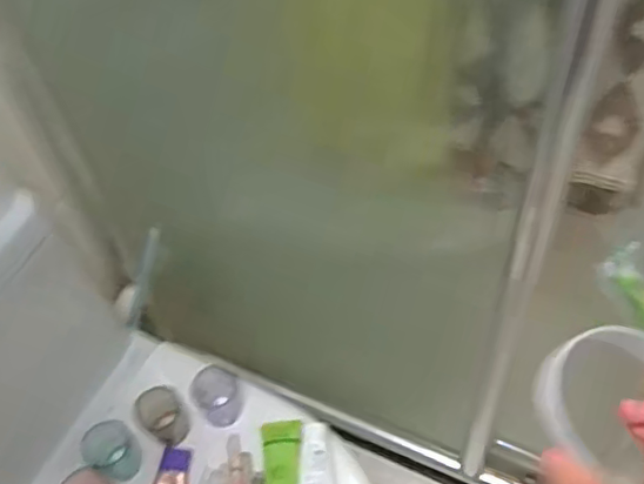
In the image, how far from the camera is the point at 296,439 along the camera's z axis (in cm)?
92.7

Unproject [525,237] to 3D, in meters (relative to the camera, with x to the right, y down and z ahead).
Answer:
(0.213, -0.004, 0.711)

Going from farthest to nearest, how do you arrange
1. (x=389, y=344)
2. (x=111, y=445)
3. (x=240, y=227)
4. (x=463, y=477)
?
1. (x=389, y=344)
2. (x=240, y=227)
3. (x=463, y=477)
4. (x=111, y=445)

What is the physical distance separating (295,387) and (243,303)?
0.271 meters

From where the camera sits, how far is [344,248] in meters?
1.642

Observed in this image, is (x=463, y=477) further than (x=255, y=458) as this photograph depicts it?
Yes

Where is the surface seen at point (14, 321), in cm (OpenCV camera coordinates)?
(-53.7, 13.9, 118.9)

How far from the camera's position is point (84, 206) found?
1.237 m

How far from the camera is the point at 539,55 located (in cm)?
62.5

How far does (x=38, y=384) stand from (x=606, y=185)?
1067 millimetres

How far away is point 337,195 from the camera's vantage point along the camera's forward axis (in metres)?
1.592

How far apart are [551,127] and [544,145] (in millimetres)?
22

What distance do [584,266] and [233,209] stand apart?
35.11 inches

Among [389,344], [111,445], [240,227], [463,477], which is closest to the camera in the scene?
[111,445]

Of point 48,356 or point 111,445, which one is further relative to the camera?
point 48,356

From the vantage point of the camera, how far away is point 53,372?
1.300 meters

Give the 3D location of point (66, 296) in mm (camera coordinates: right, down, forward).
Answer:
(-479, 102, 1275)

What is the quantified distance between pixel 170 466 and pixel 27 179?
1.702ft

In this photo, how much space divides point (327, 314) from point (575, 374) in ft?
2.772

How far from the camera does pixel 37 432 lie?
1300 millimetres

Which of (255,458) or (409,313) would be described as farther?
(409,313)

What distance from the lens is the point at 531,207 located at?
0.668 meters

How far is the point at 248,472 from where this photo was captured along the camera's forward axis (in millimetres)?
910
